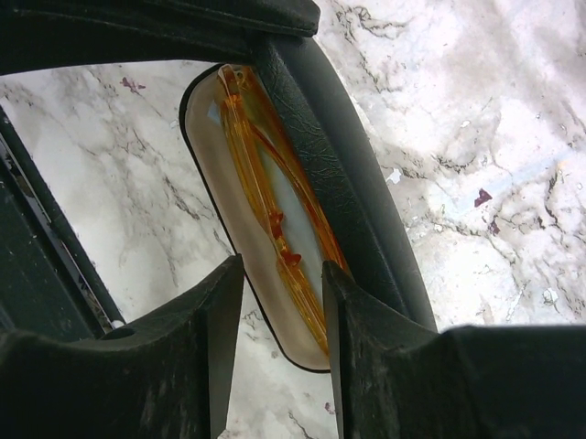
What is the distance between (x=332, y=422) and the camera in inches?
7.94

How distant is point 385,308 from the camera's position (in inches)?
3.59

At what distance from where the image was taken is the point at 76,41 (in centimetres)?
7.5

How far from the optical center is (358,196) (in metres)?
0.11

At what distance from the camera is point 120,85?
20.1 centimetres

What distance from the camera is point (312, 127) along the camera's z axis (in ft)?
0.35

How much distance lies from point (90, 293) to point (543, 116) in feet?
0.89

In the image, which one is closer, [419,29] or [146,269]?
[419,29]

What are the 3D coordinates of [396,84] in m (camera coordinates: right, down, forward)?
(0.052, -0.071, 0.184)

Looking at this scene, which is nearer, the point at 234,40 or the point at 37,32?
the point at 37,32

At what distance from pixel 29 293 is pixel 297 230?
0.573 feet

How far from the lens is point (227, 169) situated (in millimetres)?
179

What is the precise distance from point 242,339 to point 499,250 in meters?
0.15

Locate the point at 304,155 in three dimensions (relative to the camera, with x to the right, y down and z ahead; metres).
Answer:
(0.003, -0.020, 0.108)

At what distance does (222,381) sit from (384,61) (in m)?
0.17

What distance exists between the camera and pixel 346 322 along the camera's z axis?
87 mm

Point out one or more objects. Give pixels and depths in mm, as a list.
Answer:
- marble table (476, 137): 182 mm
- open black case (357, 210): 111 mm

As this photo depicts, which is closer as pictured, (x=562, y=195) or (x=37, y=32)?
(x=37, y=32)
